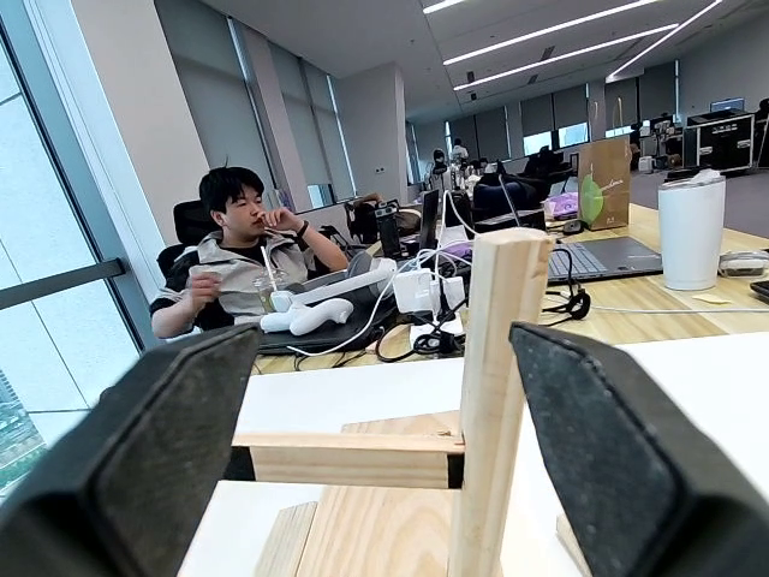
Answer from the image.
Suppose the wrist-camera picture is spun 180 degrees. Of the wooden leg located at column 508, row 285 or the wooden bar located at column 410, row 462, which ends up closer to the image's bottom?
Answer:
the wooden leg
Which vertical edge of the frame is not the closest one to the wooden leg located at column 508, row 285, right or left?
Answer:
left
